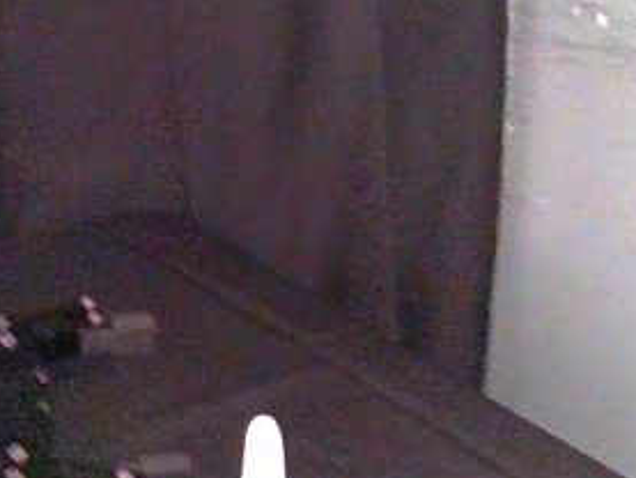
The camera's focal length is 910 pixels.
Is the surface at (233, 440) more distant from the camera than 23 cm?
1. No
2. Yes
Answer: 2
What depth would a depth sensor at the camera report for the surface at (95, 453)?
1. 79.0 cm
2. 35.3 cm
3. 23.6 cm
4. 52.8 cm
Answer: 4
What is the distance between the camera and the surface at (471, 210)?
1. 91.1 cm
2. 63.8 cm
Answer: 1
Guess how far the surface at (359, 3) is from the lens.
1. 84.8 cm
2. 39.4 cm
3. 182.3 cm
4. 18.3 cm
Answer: 1
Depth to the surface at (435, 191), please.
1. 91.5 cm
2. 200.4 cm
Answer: 1
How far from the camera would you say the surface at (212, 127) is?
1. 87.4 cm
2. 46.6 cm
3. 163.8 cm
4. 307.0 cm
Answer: 1
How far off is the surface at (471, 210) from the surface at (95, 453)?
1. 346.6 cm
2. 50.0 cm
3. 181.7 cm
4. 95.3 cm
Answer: 2
